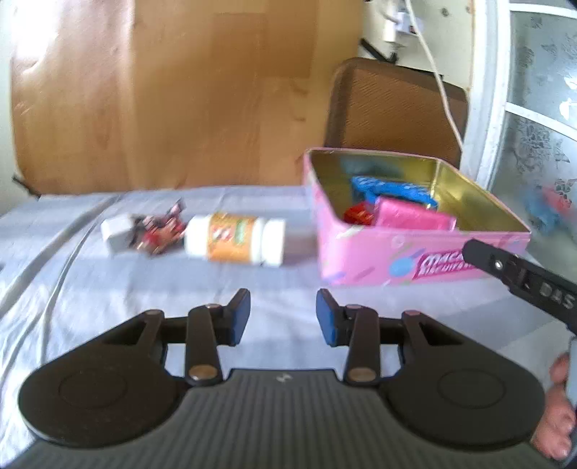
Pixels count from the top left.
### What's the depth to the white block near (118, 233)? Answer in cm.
29.4 centimetres

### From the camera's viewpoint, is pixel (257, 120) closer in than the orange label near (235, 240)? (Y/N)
N

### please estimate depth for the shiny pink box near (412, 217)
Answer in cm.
27.5 centimetres

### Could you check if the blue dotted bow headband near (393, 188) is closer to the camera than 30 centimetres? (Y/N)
N

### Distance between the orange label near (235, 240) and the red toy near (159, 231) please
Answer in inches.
4.2 inches

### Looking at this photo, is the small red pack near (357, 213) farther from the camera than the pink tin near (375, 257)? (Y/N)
Y

